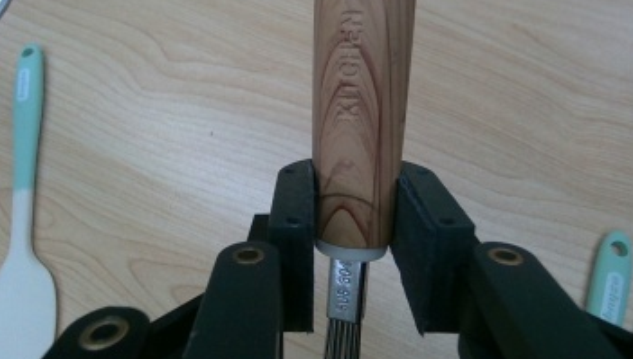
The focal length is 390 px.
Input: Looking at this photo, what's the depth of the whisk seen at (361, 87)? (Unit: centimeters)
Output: 8.5cm
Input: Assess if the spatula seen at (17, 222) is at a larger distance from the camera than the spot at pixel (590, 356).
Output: Yes
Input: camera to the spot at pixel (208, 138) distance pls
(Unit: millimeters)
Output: 226mm
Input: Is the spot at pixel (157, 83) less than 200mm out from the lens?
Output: No
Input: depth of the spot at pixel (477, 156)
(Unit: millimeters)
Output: 209mm
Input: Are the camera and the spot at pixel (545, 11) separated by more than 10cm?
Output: Yes
